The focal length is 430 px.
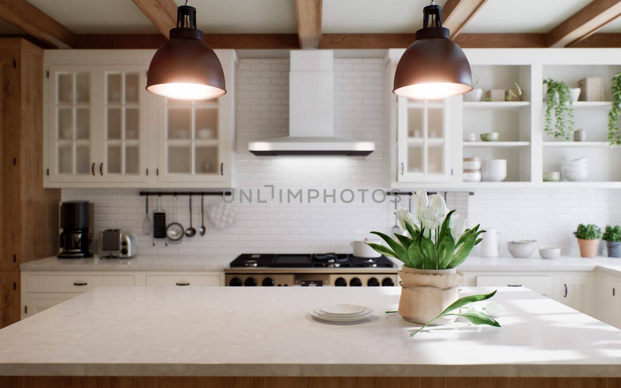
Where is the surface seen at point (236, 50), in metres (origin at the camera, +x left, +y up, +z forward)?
(0.68, 1.32, 3.92)

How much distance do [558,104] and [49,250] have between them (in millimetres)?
4735

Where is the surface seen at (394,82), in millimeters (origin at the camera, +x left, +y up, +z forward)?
(-358, 478, 1823)

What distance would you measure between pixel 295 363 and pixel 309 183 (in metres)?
2.95

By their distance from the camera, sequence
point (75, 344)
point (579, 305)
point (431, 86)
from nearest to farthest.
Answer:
point (75, 344) < point (431, 86) < point (579, 305)

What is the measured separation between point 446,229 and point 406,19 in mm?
2476

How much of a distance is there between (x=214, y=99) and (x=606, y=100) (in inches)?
142

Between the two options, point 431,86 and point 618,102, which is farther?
point 618,102

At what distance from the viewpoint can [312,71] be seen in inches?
150

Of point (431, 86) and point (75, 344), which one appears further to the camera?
point (431, 86)

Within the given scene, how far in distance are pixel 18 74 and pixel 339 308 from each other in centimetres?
341

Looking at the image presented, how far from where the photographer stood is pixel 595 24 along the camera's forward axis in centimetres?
334

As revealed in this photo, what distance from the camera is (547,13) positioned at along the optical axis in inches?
135

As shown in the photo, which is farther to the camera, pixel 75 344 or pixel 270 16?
pixel 270 16

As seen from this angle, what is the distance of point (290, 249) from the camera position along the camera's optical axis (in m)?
4.18

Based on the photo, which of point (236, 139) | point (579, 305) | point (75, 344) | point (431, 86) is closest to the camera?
point (75, 344)

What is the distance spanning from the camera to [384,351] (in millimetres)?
1405

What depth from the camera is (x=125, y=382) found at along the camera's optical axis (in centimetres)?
150

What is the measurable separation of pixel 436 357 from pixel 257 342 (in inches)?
23.7

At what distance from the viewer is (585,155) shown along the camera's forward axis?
13.2 ft

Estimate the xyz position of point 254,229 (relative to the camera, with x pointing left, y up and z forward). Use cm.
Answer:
(55, -35, 419)

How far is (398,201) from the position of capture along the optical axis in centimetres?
417

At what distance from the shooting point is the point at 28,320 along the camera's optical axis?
1.77 metres
